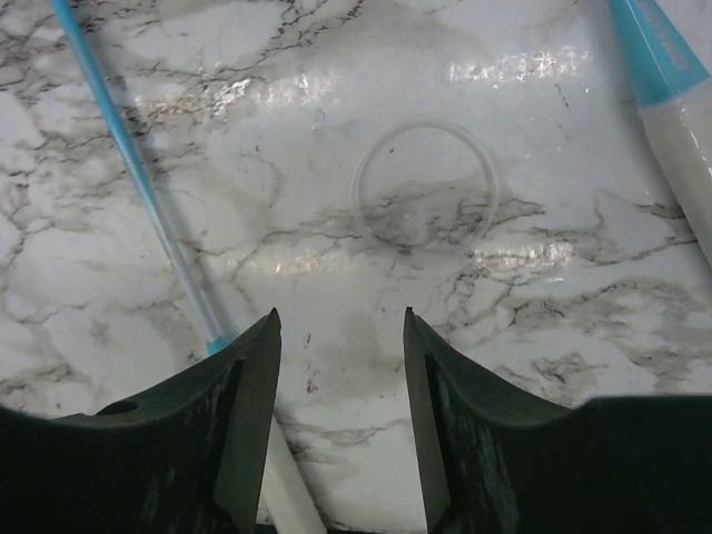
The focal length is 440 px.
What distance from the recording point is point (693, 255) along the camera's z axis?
0.196 m

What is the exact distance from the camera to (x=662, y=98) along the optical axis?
0.163 metres

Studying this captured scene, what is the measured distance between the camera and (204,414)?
0.255ft

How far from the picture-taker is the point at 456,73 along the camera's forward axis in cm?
18.6

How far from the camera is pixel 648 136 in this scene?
177mm

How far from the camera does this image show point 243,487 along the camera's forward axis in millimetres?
102

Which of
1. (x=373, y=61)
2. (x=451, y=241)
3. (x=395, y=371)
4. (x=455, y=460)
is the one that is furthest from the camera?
(x=395, y=371)

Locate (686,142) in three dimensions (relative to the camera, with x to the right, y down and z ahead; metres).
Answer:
(0.127, -0.049, 0.167)

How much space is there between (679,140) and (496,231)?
78 millimetres

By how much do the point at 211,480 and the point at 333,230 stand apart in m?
0.148

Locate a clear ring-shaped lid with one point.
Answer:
[426, 183]

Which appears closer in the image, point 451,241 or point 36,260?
point 451,241

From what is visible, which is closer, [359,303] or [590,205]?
[590,205]

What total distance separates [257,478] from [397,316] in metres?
0.123

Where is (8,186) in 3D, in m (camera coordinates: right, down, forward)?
(-0.190, -0.045, 0.234)

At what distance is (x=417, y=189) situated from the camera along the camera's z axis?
8.03 inches

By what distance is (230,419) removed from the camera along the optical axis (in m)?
0.093

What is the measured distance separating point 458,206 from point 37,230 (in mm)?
229
